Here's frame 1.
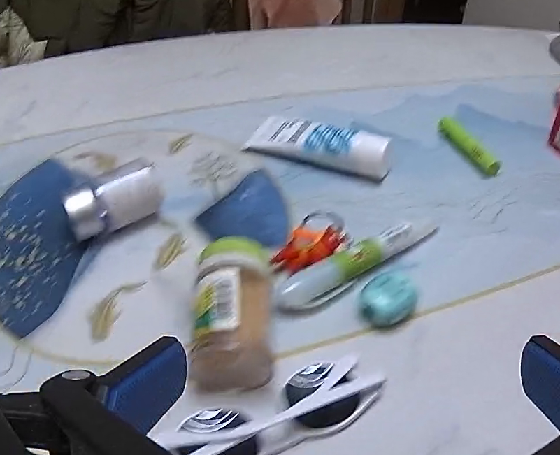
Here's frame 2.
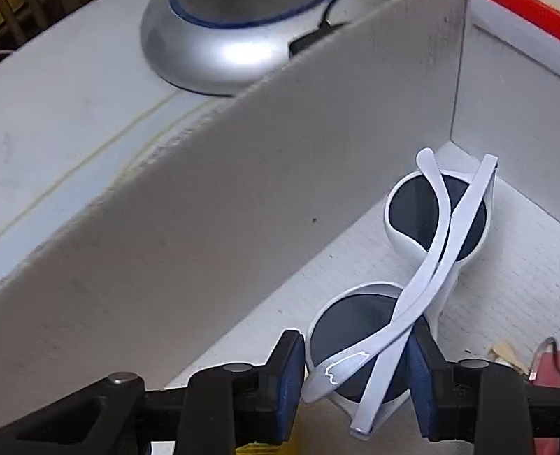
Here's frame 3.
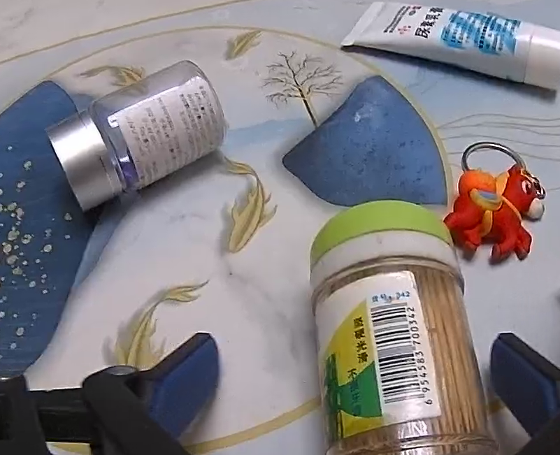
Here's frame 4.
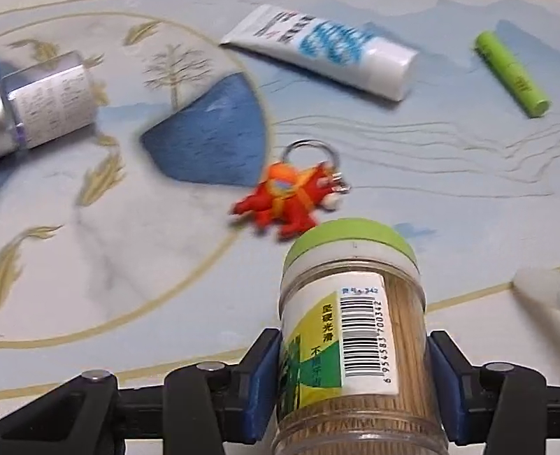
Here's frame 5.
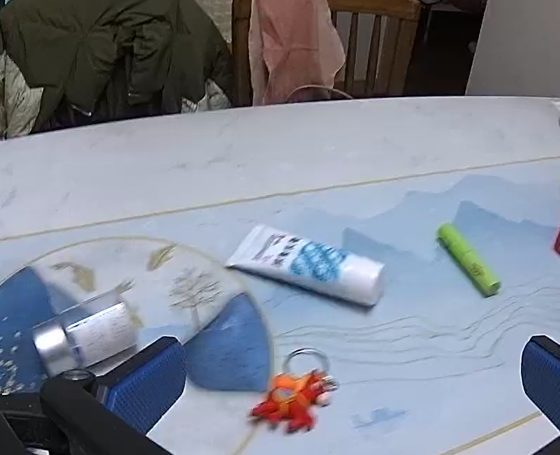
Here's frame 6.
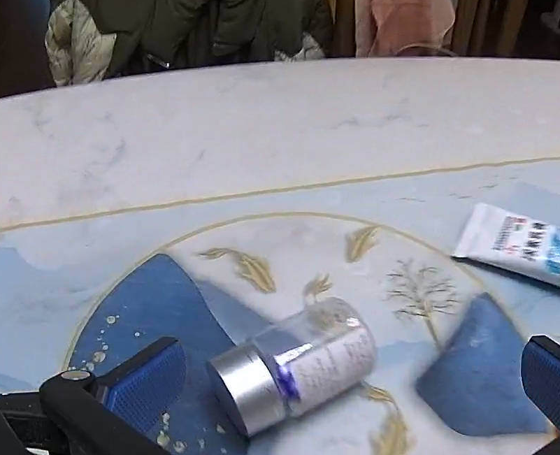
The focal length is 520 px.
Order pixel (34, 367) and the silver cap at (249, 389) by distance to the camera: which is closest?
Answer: the silver cap at (249, 389)
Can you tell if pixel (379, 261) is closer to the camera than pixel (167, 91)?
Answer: yes
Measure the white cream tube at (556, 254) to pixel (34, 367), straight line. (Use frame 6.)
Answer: They're about 12.1 in apart.
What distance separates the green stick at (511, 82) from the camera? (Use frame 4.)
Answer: About 13.4 in.
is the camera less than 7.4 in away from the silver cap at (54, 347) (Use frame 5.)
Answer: no
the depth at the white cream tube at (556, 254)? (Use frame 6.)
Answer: The white cream tube at (556, 254) sits about 11.2 in away.
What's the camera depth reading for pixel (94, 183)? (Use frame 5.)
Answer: 20.5 in, roughly.
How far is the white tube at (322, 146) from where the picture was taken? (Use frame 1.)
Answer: Roughly 17.0 in from the viewpoint.
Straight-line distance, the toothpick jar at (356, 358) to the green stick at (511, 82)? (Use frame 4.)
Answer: About 11.8 in.
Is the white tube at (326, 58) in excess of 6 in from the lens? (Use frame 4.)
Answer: yes
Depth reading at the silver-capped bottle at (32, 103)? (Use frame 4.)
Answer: About 9.5 in from the camera.
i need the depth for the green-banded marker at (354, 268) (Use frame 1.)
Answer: Its depth is about 13.3 in.
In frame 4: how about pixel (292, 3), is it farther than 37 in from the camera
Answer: no
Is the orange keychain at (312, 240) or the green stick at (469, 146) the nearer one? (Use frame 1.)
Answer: That's the orange keychain.
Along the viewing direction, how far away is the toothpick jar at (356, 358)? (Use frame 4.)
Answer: Around 4.6 in.
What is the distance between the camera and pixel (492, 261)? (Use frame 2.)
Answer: 9.1 in from the camera.
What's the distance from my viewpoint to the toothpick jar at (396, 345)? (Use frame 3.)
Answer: Depth: 4.9 in.
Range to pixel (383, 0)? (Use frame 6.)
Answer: It's roughly 39.0 in from the lens.
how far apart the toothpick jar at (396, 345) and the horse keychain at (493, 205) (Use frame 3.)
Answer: Estimated: 3.6 in.
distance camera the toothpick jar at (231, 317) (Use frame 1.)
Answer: 10.7 in or so.
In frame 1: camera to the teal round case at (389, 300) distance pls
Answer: Depth: 12.3 in.
